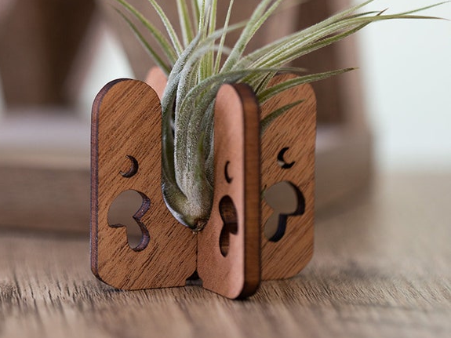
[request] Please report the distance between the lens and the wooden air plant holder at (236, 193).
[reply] Approx. 34.7 cm
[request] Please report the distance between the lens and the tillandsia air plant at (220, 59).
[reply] Approx. 38.7 cm
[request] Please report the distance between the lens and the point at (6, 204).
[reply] Approx. 45.6 cm
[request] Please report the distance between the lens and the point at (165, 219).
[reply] Approx. 36.4 cm
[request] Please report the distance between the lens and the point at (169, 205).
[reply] Approx. 36.4 cm
